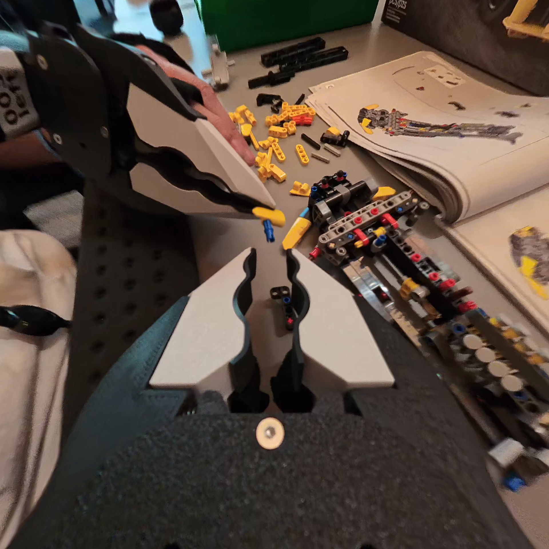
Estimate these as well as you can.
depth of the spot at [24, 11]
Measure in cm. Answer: 74.6 centimeters
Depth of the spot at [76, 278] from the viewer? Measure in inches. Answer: 7.6 inches
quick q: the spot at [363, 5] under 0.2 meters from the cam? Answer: No
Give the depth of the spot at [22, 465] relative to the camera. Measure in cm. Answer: 15.1 centimeters
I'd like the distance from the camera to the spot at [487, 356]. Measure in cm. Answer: 12.5 centimeters
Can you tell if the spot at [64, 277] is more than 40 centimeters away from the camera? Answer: No
